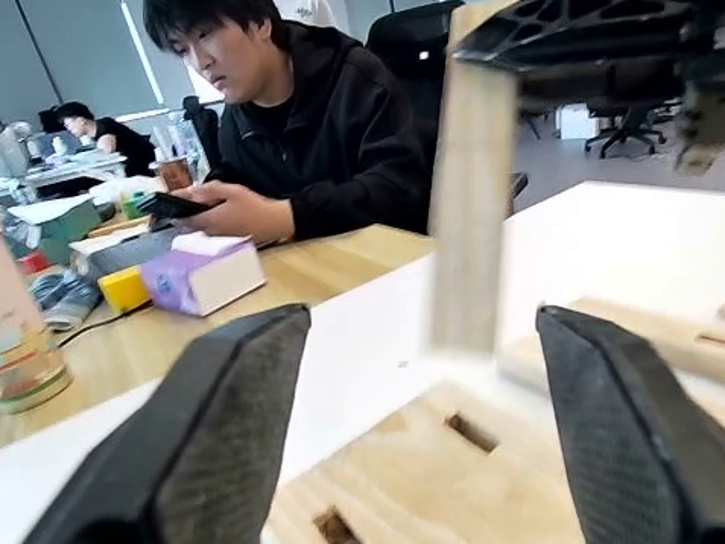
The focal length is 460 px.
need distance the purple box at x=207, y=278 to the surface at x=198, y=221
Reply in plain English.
~217 millimeters
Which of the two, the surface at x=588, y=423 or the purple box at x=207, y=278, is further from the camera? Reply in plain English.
It would be the purple box at x=207, y=278.
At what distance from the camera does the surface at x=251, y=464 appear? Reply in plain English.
Its depth is about 73 millimeters.
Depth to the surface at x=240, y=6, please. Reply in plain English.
The camera is 814 millimeters from the surface at x=240, y=6.
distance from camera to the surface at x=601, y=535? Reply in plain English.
I'd estimate 66 millimeters.
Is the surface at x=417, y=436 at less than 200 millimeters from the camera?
no
